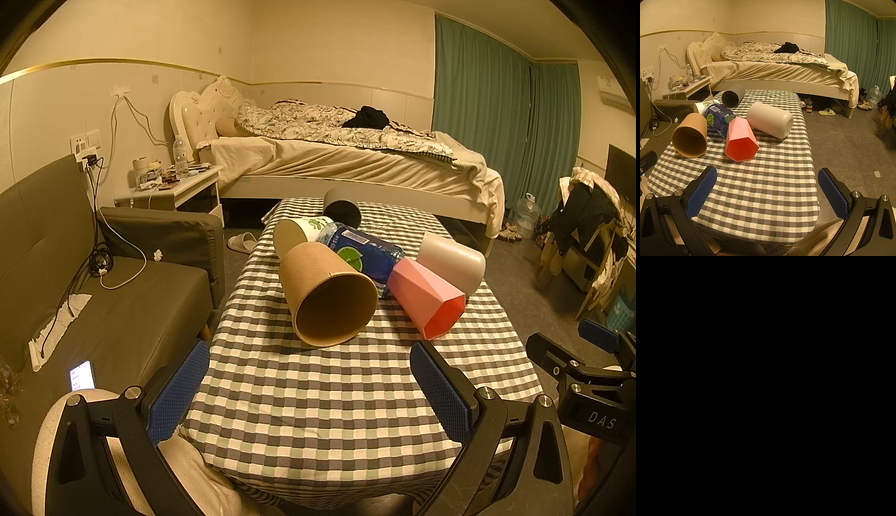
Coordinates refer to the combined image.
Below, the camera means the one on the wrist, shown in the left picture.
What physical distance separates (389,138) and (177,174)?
1.133m

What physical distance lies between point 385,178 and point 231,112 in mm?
1328

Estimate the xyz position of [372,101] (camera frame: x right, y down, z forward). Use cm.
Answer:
(69.8, -190.0, 217.8)

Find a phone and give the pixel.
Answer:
(81,376)

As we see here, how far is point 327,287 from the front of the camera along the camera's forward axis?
30.1 cm

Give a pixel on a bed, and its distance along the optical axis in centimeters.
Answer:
(350, 163), 122.6 centimeters

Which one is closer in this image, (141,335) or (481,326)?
(481,326)

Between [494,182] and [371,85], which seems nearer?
[494,182]

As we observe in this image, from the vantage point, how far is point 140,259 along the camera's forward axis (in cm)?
71.7

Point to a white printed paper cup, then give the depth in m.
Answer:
(295,234), 0.327 m

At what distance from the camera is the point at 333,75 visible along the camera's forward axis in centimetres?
204.6

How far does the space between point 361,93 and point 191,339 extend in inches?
110.36

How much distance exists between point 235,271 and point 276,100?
222.5 centimetres

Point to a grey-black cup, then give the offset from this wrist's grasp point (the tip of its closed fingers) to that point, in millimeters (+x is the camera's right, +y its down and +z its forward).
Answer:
[341, 208], offset (59, -145, 288)

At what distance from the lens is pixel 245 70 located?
75.63 inches

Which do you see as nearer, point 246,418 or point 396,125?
point 246,418

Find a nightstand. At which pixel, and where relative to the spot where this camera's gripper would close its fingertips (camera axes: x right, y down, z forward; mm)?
(171,190), offset (-559, -362, 709)

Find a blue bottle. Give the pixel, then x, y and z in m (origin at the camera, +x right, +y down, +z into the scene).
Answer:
[365, 254], at (0.069, -0.021, 0.289)

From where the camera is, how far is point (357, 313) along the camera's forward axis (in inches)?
10.22

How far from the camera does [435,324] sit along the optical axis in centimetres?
23.6

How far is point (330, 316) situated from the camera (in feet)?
0.905

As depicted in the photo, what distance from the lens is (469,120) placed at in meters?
2.086

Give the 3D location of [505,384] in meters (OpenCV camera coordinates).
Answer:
(0.223, 0.128, 0.189)
